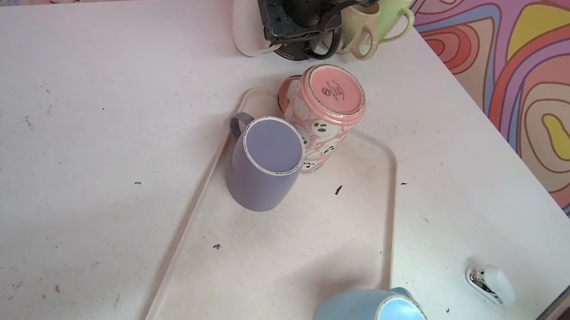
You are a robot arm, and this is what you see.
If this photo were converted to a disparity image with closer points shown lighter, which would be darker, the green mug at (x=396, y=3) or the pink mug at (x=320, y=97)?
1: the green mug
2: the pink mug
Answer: 1
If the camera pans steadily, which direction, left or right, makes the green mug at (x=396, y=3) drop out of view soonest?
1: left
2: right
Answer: 1
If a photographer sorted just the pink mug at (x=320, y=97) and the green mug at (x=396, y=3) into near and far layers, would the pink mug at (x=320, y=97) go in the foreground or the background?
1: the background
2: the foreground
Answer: 2
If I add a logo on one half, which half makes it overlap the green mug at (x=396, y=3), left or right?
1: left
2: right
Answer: 2
